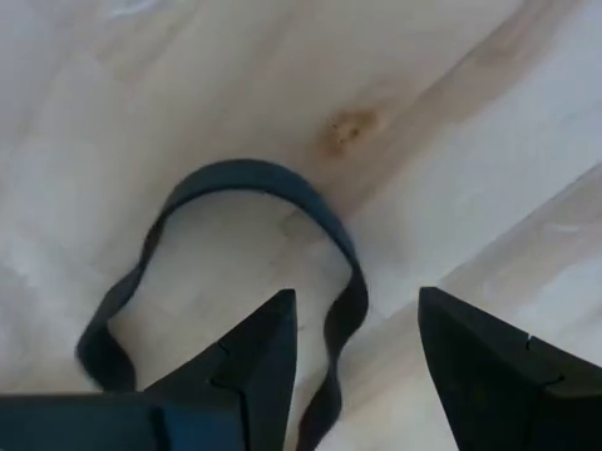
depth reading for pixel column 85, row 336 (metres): 0.119
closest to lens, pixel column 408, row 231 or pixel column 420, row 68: pixel column 420, row 68
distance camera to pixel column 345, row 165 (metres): 0.099
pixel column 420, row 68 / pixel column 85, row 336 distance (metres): 0.115
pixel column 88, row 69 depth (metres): 0.086
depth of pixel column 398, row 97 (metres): 0.091
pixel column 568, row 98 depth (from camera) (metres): 0.093
